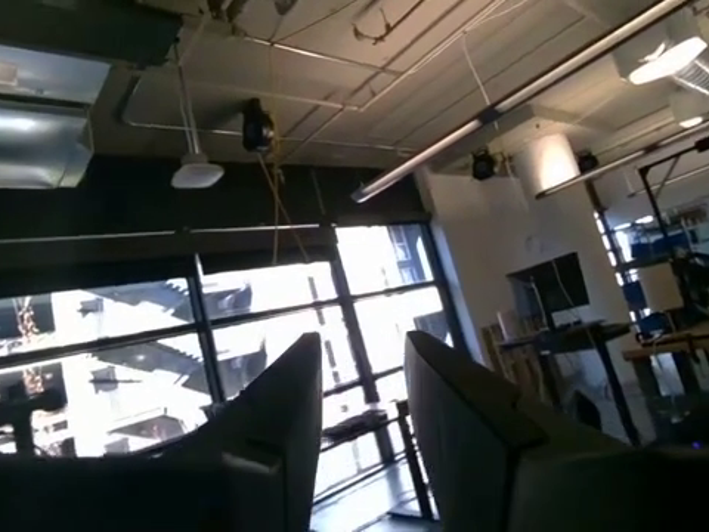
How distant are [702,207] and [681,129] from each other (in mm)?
1092

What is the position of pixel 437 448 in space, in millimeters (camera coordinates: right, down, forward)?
(14, 32, 84)

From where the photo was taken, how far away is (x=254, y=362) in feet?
13.320

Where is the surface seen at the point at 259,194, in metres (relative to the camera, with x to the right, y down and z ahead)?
(-0.863, -0.646, 4.268)

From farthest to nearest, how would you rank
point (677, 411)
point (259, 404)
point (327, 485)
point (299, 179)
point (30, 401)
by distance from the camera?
point (299, 179) > point (327, 485) > point (677, 411) > point (30, 401) > point (259, 404)

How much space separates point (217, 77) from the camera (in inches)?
117.20

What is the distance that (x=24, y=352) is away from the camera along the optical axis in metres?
3.012

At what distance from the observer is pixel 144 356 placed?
3.492 metres

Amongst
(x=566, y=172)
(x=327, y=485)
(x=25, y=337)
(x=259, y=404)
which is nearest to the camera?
(x=259, y=404)

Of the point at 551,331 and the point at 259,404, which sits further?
the point at 551,331

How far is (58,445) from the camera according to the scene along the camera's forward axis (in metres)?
3.039

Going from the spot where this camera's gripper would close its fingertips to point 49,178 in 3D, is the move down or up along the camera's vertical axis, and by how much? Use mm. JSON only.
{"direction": "up", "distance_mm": 556}

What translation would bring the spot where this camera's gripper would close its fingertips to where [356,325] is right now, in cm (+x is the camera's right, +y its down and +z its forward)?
(1.1, 58.3, 472.6)

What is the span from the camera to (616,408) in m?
3.229

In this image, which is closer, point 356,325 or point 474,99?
point 474,99

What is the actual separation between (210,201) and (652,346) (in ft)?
10.603

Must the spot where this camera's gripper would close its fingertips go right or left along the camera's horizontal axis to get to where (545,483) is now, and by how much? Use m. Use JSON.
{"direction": "right", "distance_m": 0.017}

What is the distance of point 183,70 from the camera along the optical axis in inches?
109.90

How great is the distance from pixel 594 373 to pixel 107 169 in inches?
151.64

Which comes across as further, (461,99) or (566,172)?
(566,172)

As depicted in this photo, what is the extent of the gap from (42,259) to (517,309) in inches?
130.39

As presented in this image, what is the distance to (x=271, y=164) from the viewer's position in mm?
4389

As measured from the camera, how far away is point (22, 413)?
116.1cm

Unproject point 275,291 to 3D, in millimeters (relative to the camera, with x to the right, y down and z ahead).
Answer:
(-731, 236, 4361)

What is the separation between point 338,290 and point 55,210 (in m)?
2.610

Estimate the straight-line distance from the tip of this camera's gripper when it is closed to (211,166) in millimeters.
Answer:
2531

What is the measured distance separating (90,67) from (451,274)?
432.7cm
